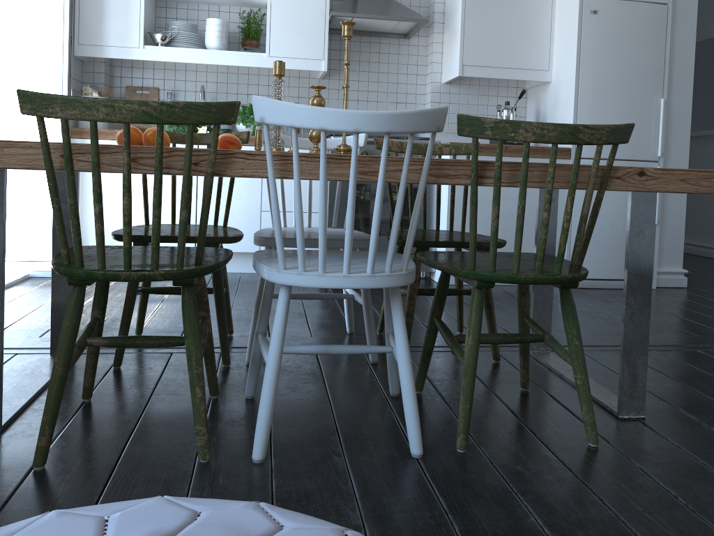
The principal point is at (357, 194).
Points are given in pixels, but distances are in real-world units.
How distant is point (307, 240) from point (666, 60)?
2.95 metres

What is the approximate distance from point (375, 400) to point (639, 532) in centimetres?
81

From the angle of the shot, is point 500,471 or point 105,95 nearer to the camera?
point 500,471

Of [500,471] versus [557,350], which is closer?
[500,471]

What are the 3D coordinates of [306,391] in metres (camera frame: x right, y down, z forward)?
(-0.15, 0.60, 1.88)

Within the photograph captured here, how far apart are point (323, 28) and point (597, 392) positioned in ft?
9.43

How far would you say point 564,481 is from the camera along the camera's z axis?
54.4 inches

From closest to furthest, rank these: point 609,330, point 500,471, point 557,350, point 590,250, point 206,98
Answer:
point 500,471 → point 557,350 → point 609,330 → point 590,250 → point 206,98

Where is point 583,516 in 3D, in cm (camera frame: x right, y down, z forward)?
(46, 65, 124)

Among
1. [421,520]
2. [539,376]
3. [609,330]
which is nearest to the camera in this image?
[421,520]

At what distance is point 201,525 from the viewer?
21.1 inches

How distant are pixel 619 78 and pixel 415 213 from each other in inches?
114

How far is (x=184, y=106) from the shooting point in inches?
52.0

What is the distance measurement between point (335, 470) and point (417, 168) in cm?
72

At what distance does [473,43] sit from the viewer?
4.03 meters

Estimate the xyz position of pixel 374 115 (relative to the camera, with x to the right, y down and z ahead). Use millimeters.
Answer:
(37, -172, 1334)

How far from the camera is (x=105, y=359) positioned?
2112 mm

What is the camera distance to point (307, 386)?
1923mm

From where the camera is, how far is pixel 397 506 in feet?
4.10

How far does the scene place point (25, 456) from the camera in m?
1.40

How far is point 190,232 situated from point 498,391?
1162 mm

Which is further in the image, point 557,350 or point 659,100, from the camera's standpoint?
point 659,100

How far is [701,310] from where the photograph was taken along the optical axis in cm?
333
